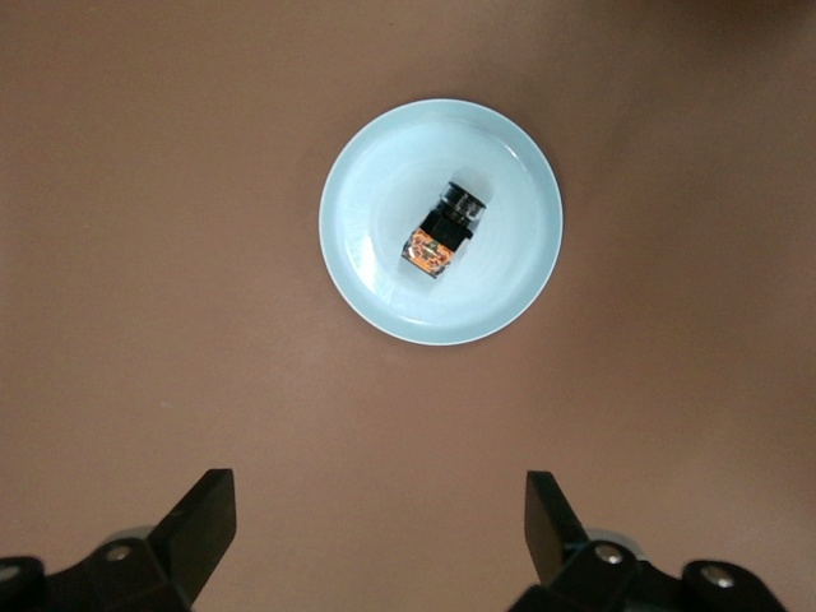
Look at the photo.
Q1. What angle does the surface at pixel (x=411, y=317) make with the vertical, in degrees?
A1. 76

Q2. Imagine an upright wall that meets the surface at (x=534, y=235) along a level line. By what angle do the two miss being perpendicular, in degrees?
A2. 16

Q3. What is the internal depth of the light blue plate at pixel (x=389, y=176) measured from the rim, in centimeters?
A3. 1.2

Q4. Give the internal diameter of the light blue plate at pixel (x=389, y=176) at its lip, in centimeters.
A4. 17.5

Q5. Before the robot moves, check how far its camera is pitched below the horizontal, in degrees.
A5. 77

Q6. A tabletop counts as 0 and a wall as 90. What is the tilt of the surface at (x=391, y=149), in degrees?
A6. 10

